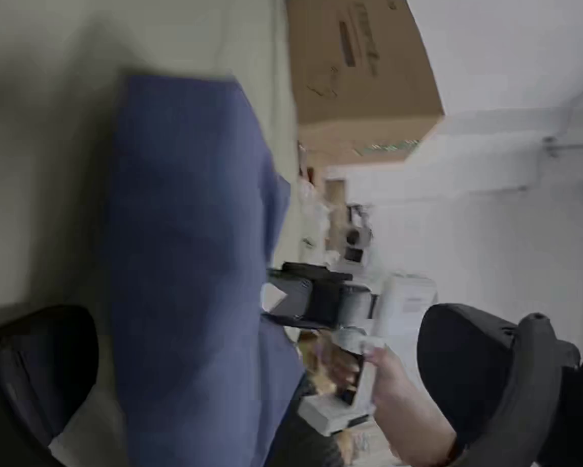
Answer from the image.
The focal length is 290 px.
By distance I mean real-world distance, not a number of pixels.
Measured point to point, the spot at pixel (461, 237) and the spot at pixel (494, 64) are 2.38 m apart.
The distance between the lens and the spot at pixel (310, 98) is 0.84 m.
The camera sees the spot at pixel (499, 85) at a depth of 1.52 m.
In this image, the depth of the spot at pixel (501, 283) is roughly 3.17 m.
